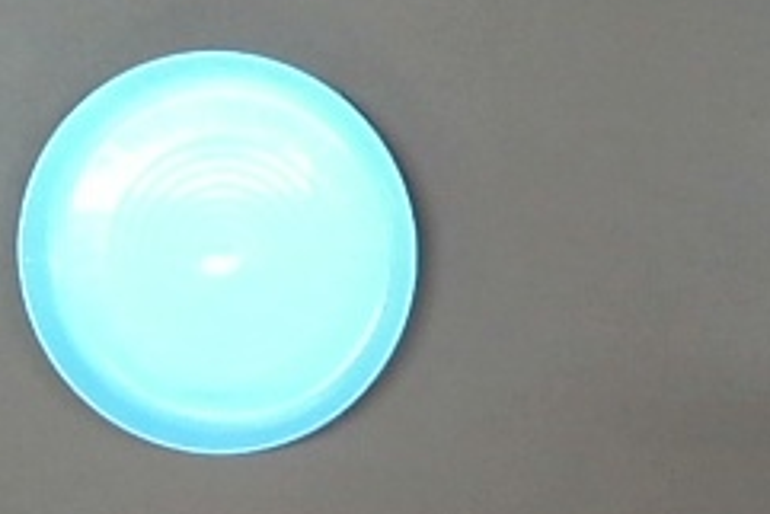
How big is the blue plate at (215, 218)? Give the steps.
True size ≈ 18.4 cm
Edge pixels: (218, 52), (218, 451)
Apparent size = 451 − 52 = 399 px
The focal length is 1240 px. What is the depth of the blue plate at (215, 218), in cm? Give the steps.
Depth = focal length × true size ÷ apparent size = 1240 × 18.4 ÷ 399 = 57.2 cm
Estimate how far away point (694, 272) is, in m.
0.59
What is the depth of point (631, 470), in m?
0.60
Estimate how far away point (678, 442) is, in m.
0.60
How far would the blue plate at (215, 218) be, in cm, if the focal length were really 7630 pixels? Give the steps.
Depth = focal length × true size ÷ apparent size = 7630 × 18.4 ÷ 399 = 351.9 cm
